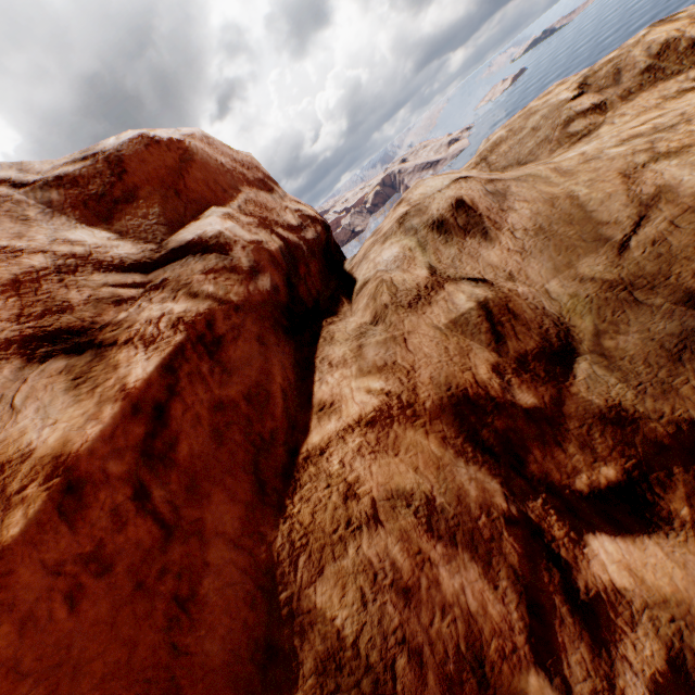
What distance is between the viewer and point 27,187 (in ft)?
13.0

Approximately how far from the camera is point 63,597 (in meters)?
1.79

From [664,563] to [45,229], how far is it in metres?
6.26

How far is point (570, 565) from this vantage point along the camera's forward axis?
2.59 meters

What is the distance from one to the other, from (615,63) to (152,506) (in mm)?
9528

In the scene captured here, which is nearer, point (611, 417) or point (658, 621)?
point (658, 621)

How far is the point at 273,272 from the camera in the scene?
395 cm

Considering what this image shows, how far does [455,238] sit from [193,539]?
481cm

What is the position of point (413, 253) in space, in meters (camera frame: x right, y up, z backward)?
(0.99, 1.42, -5.25)

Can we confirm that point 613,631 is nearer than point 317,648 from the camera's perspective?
No

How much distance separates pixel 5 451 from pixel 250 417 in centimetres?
147

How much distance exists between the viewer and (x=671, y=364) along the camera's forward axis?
10.1 feet

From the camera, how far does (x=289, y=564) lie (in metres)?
2.35

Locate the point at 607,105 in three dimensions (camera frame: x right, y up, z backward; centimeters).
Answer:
(451, 419, -602)

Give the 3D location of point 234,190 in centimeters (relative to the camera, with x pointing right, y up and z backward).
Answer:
(-162, 224, -496)

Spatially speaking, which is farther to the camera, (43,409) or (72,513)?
(43,409)

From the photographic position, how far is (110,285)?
10.5ft

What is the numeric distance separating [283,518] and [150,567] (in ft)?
2.84

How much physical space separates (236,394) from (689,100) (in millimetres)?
6967

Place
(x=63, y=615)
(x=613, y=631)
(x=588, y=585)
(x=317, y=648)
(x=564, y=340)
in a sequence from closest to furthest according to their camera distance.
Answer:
(x=63, y=615) < (x=317, y=648) < (x=613, y=631) < (x=588, y=585) < (x=564, y=340)

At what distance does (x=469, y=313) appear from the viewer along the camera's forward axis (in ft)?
13.0

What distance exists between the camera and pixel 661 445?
2.89 meters

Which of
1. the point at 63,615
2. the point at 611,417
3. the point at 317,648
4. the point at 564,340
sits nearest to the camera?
the point at 63,615
